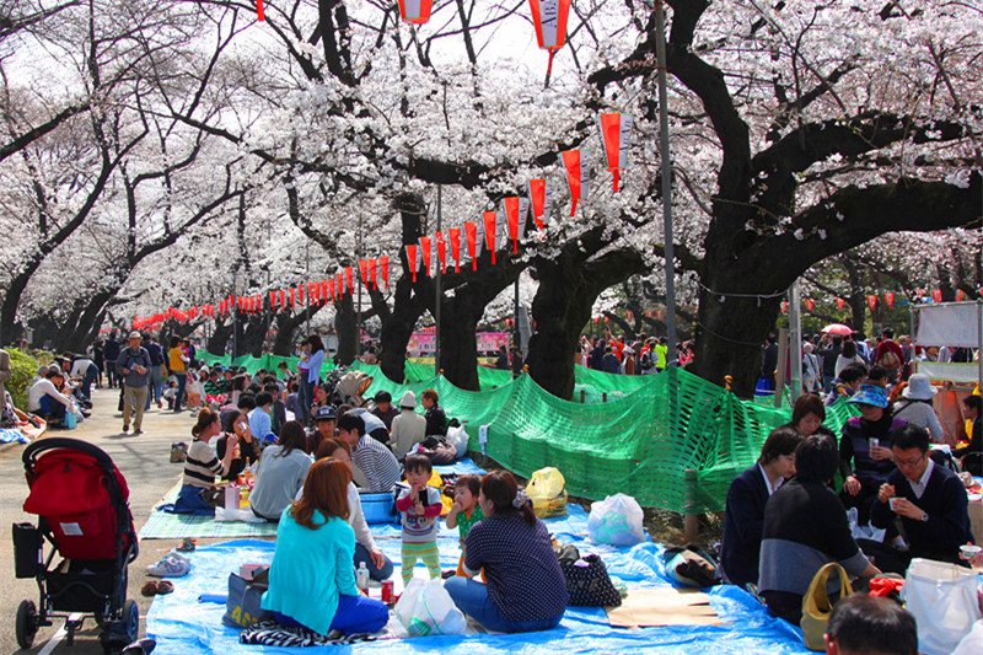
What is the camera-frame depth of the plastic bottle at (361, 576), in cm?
637.5
